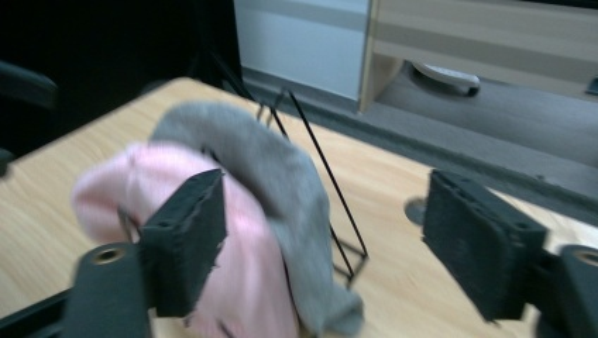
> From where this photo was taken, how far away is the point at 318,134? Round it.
50 centimeters.
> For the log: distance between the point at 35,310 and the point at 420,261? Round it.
34 centimeters.
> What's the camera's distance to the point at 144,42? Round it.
145 centimeters.
